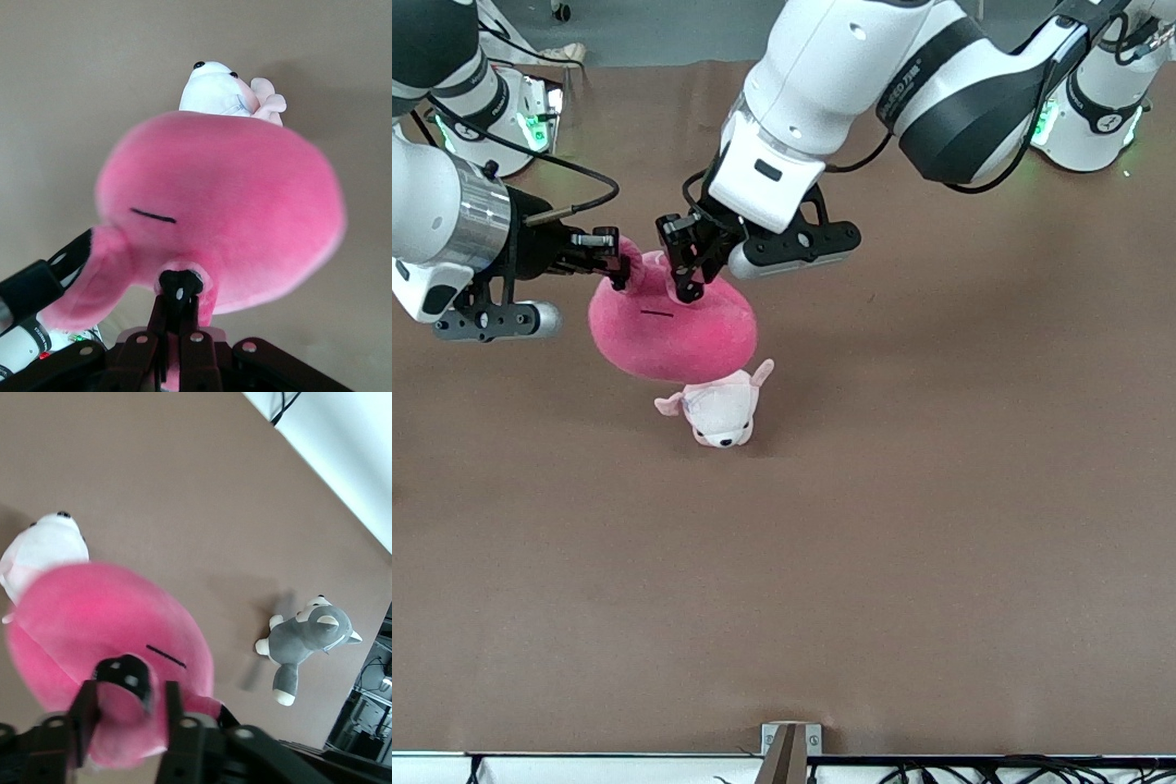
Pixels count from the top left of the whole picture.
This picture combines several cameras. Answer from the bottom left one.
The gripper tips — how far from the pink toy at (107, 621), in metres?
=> Close to 0.050 metres.
